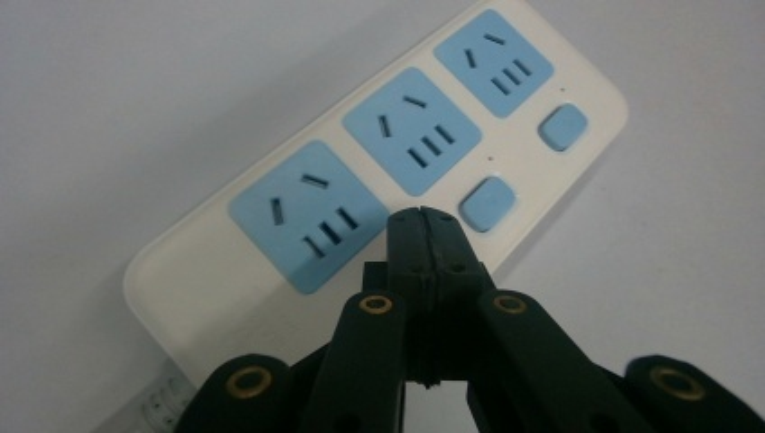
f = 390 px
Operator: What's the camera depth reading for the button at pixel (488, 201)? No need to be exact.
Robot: 123 millimetres
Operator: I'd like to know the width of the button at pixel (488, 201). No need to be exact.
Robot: 12 millimetres
